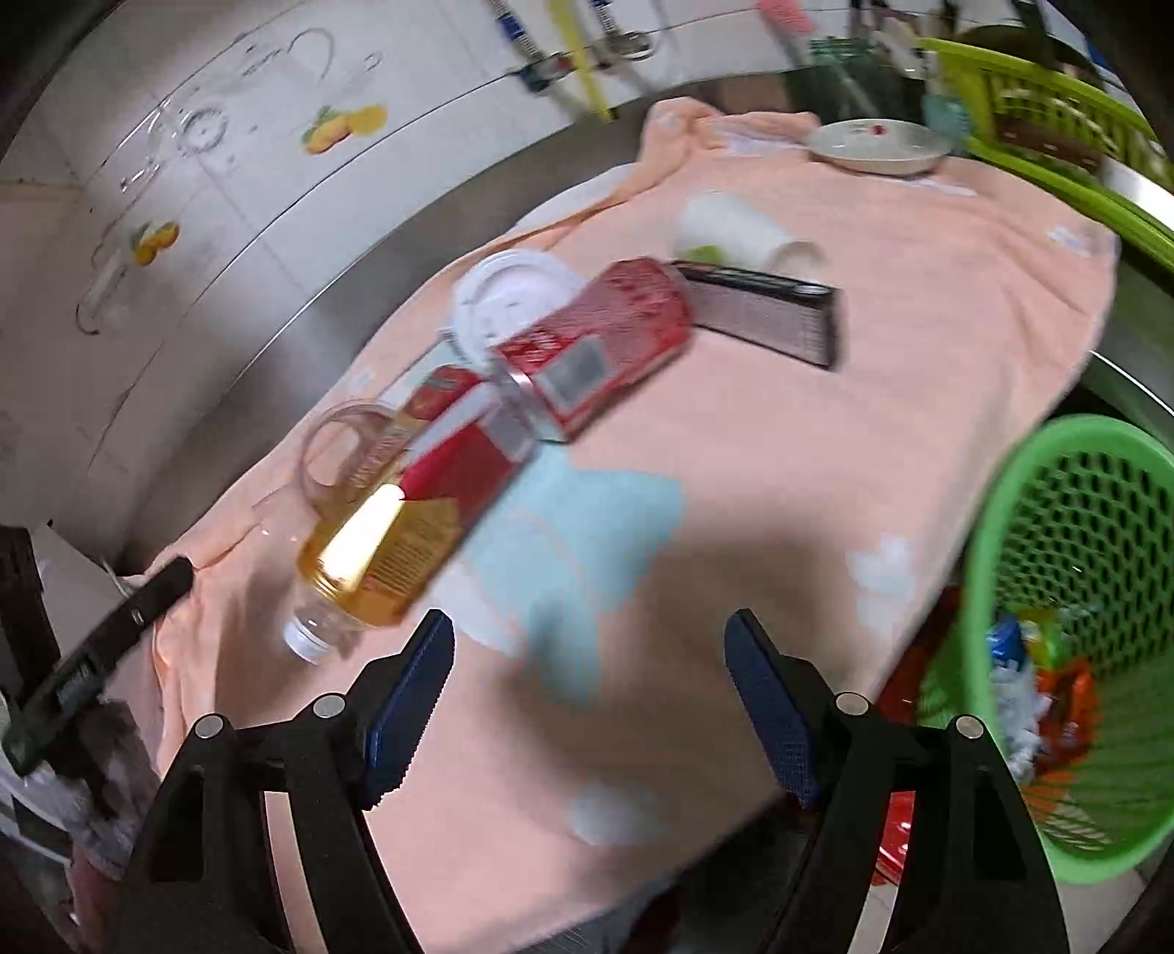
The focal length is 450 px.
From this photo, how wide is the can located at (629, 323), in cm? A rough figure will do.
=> ~5 cm.
